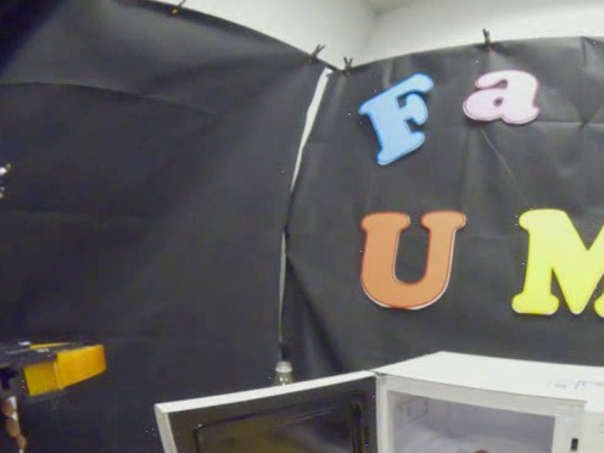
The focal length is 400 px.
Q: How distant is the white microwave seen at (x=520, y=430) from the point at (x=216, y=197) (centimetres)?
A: Approx. 122.3 centimetres.
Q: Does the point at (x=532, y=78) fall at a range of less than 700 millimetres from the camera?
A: No.
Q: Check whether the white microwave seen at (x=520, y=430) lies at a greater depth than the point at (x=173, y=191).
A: No.
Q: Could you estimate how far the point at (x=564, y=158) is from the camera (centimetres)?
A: Approx. 80.9 centimetres.
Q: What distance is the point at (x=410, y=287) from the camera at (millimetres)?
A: Approx. 969 millimetres.
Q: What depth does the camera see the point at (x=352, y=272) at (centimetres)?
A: Approx. 108.5 centimetres.
